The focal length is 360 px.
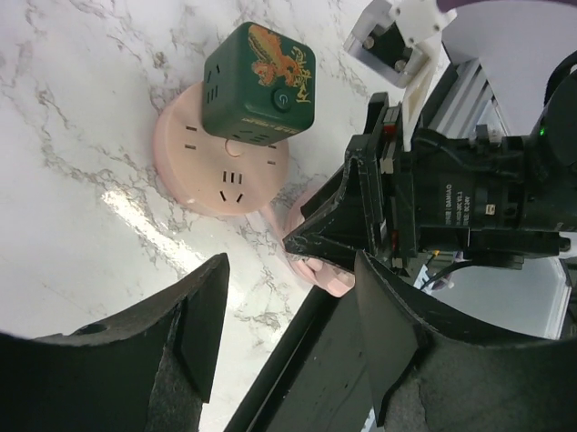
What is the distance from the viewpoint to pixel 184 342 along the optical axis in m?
0.090

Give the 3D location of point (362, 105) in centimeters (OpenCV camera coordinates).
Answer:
(8.1, -12.0, 38.9)

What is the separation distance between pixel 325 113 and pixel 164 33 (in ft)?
0.530

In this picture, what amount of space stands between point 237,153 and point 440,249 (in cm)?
26.4

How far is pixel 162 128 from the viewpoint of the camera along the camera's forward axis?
0.235m

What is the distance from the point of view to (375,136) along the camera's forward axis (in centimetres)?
19.3

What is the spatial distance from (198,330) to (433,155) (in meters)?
0.168

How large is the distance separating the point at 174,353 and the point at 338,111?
0.325 m

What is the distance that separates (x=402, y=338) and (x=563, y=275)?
35.36 inches

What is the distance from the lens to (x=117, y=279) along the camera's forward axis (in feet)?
0.785

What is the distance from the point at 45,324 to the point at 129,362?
0.199 metres

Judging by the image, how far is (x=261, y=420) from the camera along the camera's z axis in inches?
12.05

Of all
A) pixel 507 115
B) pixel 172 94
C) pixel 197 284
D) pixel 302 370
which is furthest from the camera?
pixel 507 115

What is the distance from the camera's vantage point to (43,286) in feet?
0.705

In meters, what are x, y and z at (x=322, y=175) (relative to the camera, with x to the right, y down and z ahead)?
(0.034, -0.040, 0.351)

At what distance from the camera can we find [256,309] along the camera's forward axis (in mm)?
303

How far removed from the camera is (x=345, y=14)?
0.376 metres

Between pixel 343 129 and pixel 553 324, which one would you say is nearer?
pixel 343 129

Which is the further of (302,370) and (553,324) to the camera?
(553,324)

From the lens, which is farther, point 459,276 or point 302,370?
point 459,276

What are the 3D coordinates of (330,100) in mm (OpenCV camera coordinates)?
(43, -117, 360)

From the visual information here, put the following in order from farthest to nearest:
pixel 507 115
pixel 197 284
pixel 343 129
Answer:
pixel 507 115 → pixel 343 129 → pixel 197 284

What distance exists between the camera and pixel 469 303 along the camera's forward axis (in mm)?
517
